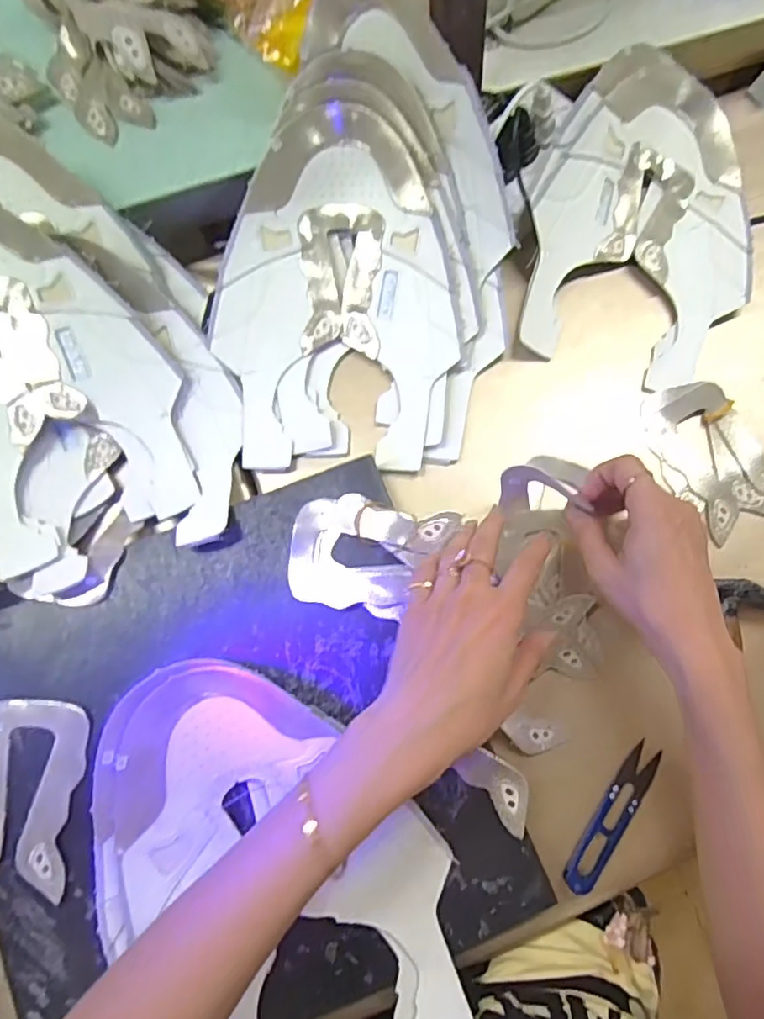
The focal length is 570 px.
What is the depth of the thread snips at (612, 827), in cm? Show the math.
Edges: (655, 752), (576, 895)
True size ~ 10.7 cm
Size in the image = sqrt((655 - 576)**2 + (895 - 752)**2) = 163 px
Distance from the camera = focal length * true size / size in the image = 570 * 10.7 / 163 = 37.4 cm
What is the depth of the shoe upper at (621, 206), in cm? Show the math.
Edges: (647, 44), (647, 392)
True size ~ 26.7 cm
Size in the image = 392 - 44 = 348 px
Distance from the camera = focal length * true size / size in the image = 570 * 26.7 / 348 = 43.7 cm
